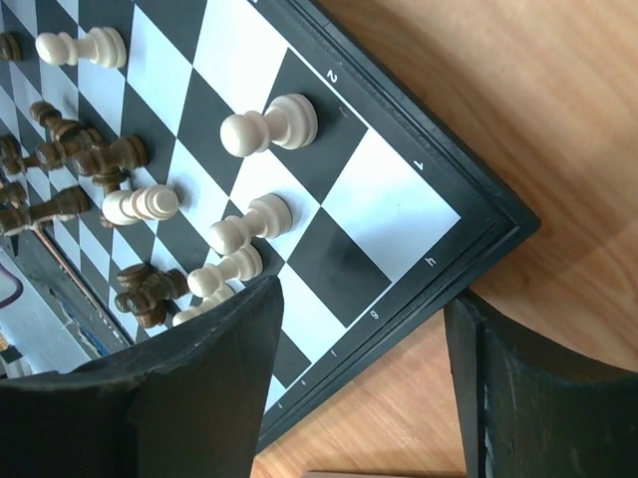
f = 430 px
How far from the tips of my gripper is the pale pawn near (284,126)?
60 mm
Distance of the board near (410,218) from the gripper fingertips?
35 mm
